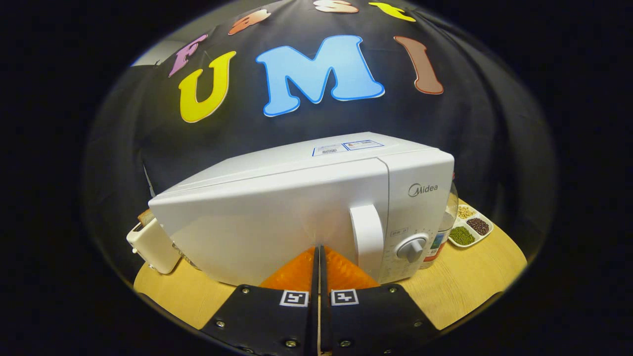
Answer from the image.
**Question:** What distance is the round dial at pixel x=411, y=248 from the camera at?
**Answer:** 5.4 inches

**Question:** What distance is the bottle at pixel x=442, y=232 from the camera at?
**Answer:** 6.6 inches

**Question:** What distance is the vertical handle at pixel x=368, y=240 from the camera at?
**Answer:** 4.1 inches

**Question:** What distance is point x=283, y=285 from the camera at?
**Answer:** 3.1 inches

**Question:** What distance is point x=335, y=86 from the camera at?
**Answer:** 14.7 inches

**Question:** What distance is point x=389, y=111 from the camera at?
**Answer:** 15.5 inches

**Question:** Less than 8 inches from the camera: is that where point x=298, y=135 is?
**Answer:** No

